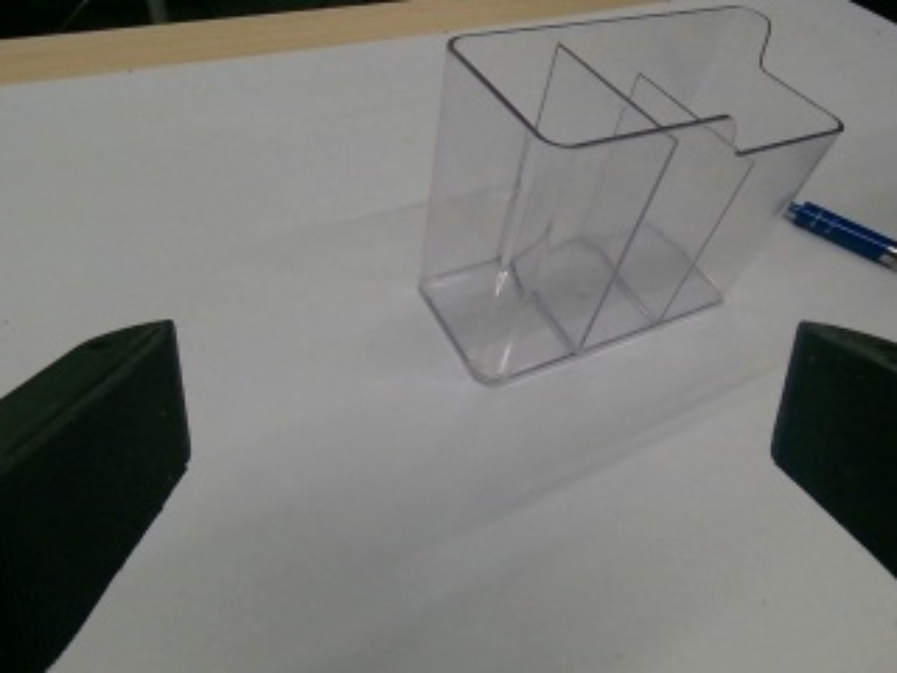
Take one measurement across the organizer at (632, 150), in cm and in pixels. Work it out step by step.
Physical size ≈ 13.5 cm
Opposite edges: (427, 215), (808, 172)
Apparent size = √((808 − 427)² + (215 − 172)²) = 383 px
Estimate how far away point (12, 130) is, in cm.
28.7
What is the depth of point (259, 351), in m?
0.223
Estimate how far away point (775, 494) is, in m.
0.210
